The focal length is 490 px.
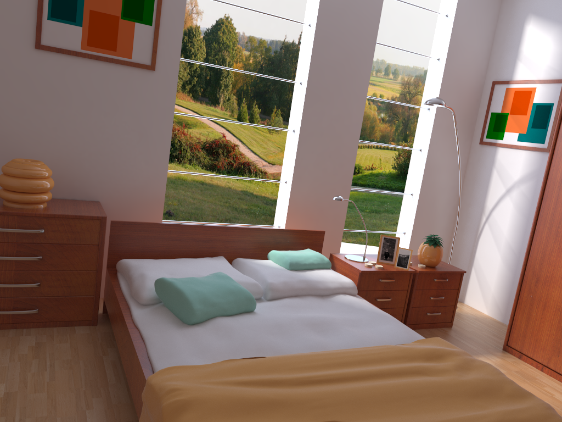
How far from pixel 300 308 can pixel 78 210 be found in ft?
4.29

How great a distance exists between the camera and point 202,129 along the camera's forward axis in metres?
5.26

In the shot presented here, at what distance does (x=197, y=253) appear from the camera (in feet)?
9.93

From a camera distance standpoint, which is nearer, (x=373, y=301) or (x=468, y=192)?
(x=373, y=301)

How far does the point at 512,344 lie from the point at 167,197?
3580 millimetres

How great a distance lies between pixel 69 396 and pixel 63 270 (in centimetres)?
76

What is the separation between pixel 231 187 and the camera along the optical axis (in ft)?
18.1

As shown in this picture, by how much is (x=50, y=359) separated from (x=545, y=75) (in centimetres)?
370

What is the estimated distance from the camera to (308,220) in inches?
142

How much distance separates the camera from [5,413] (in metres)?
1.86

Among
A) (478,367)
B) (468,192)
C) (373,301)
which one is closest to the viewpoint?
(478,367)

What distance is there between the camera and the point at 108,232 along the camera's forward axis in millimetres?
3014

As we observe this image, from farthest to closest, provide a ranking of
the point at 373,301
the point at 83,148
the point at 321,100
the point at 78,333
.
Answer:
the point at 321,100 → the point at 373,301 → the point at 83,148 → the point at 78,333

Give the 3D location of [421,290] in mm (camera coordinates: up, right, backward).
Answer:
(-542, 951, -3302)

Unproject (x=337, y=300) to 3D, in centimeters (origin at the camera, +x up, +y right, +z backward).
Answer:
(-51, 32, -274)

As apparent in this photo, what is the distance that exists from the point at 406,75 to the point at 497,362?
3673 mm

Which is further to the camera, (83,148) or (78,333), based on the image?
(83,148)

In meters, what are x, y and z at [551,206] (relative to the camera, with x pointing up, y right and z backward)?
(0.03, 1.66, -2.99)

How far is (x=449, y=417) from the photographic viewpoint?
1.67 metres

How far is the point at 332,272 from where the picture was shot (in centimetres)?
298

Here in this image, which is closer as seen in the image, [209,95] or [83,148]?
[83,148]

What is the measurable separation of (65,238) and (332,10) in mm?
2261

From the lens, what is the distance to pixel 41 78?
268 centimetres
